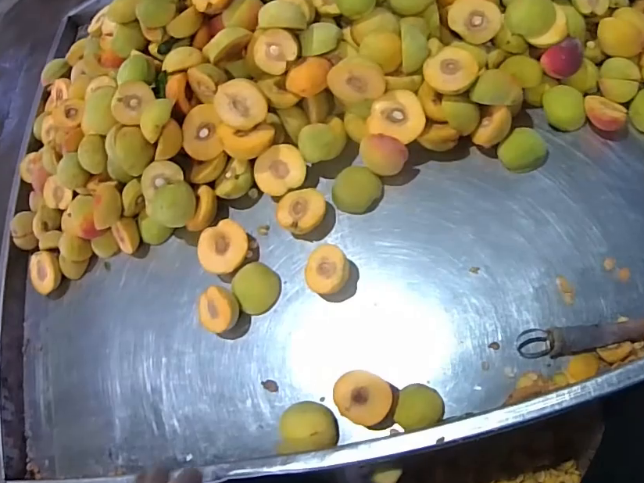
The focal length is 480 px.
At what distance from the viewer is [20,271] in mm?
749

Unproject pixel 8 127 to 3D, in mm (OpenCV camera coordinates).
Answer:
(-1550, -536, 1937)

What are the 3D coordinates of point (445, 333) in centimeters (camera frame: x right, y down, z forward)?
(13.4, 10.2, 51.0)

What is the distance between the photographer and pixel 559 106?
1.755ft

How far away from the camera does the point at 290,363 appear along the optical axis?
548 millimetres

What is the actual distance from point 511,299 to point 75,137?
672 millimetres

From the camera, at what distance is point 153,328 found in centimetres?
62.4

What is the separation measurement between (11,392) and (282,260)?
52.2 cm

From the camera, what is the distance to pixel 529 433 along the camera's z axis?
2.222 feet

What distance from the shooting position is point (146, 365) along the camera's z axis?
0.61 meters

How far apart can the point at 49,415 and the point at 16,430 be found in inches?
3.15

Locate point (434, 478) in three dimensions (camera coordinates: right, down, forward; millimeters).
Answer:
(177, 395, 711)

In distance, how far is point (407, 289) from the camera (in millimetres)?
541

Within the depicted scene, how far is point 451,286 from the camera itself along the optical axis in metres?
0.53

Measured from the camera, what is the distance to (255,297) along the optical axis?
577 millimetres

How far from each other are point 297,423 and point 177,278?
0.889 ft
